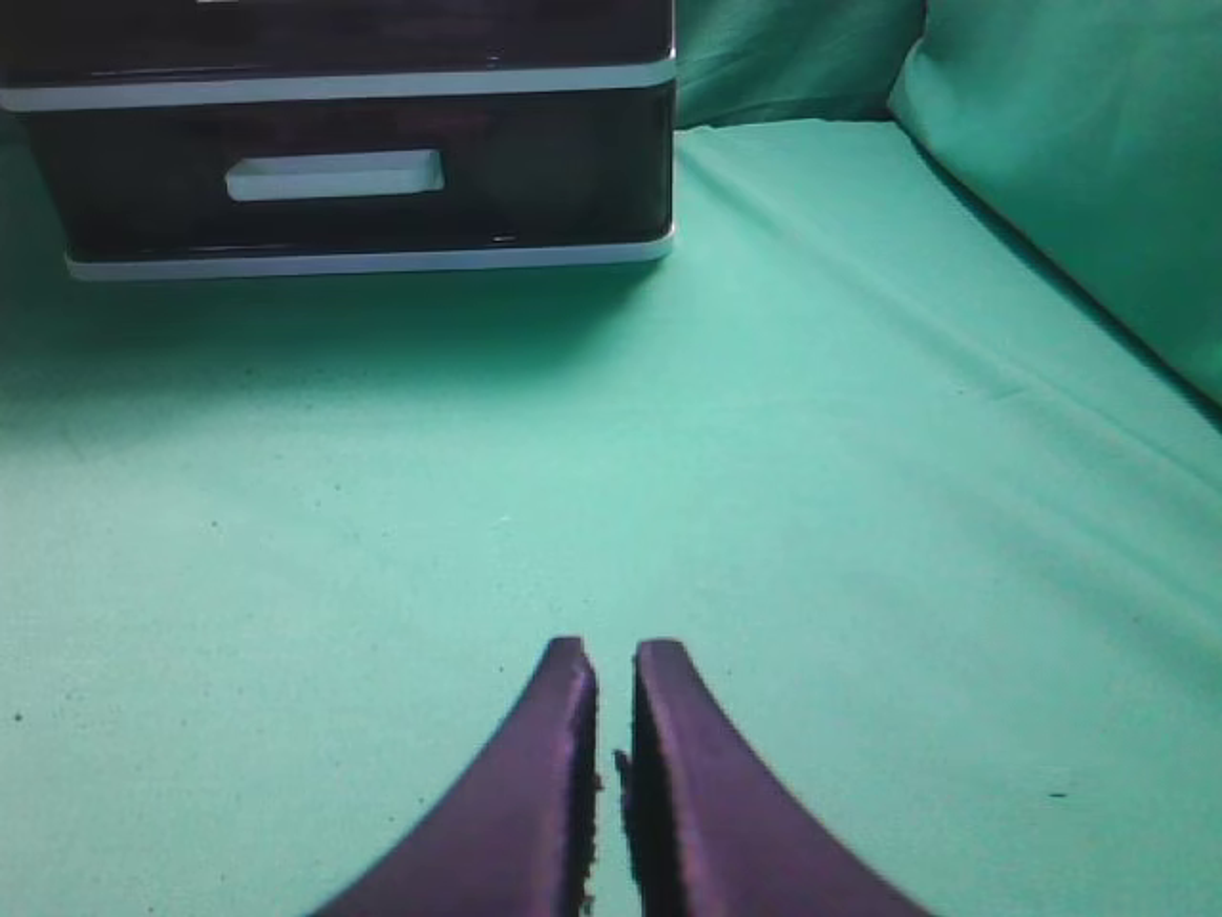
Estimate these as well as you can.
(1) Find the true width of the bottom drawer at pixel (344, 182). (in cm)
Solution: 8.3 centimeters.
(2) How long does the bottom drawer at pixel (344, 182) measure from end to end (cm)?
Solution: 31.3 centimeters.
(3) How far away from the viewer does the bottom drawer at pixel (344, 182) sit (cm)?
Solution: 43.9 centimeters.
